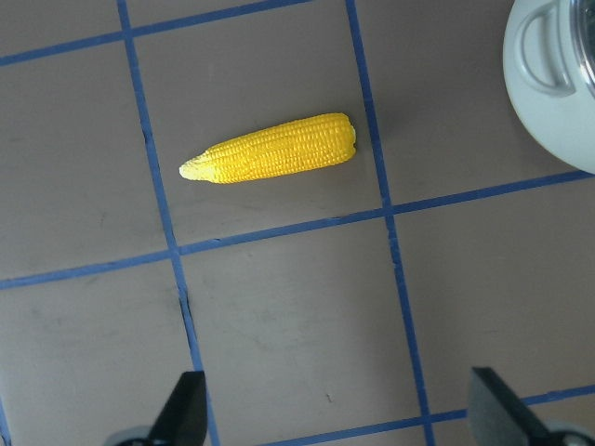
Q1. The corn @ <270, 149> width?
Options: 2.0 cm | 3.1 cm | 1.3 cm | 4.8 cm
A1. 4.8 cm

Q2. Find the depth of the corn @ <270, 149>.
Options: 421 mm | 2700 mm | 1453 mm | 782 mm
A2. 421 mm

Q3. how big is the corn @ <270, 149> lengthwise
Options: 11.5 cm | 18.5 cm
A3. 18.5 cm

